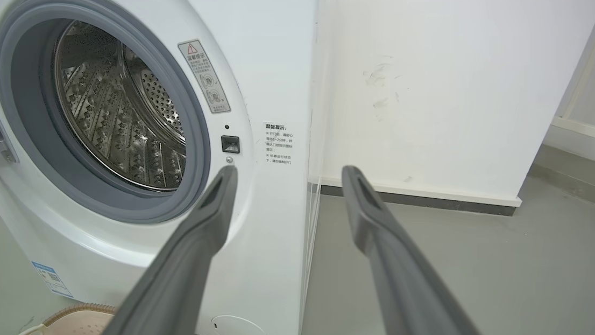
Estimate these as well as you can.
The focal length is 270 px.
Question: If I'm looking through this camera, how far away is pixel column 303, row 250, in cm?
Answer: 38.1

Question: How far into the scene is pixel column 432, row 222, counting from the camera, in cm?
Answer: 94.3

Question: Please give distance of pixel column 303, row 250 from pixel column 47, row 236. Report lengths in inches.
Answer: 19.8

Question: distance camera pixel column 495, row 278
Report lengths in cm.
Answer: 75.0

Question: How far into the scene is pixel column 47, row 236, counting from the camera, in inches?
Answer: 19.0

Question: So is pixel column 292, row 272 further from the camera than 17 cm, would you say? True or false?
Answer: True

